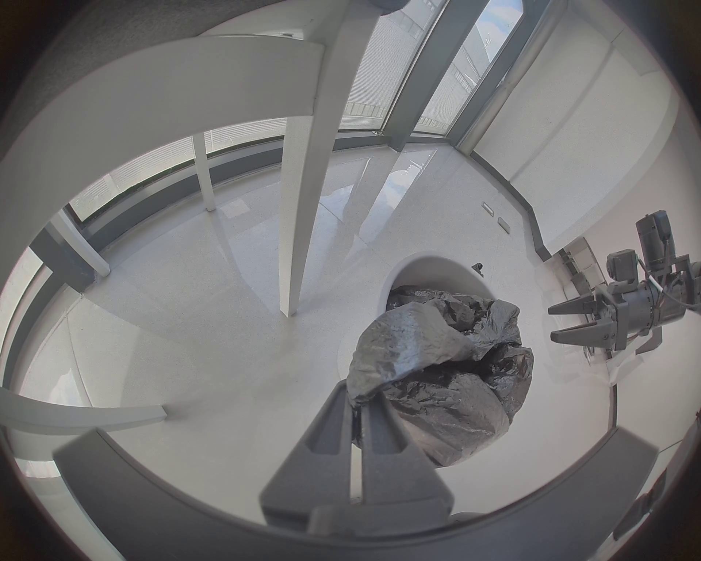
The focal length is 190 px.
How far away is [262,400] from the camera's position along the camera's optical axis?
1.002ft

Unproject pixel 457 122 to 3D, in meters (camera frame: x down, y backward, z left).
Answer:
(-1.965, -1.715, -1.323)

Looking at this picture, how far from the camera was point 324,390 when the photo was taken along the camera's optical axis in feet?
1.155

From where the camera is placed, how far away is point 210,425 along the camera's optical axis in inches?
9.77

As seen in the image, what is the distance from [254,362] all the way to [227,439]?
161mm

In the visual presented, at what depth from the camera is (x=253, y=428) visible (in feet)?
0.901

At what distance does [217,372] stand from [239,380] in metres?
0.046

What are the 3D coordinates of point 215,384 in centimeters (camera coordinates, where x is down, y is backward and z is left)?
(19.8, -28.9, 25.9)

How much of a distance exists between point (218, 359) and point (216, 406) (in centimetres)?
9.1

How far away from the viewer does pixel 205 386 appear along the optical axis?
0.280m

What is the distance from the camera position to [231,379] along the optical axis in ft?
0.998

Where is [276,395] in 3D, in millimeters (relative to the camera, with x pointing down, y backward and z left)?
(219, -319, 143)

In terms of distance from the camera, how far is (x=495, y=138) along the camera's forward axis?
5.564ft

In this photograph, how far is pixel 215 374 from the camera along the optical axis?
29.7 centimetres

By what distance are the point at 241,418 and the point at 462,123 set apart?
305.4 cm

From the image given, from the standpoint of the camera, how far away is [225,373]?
30.6cm
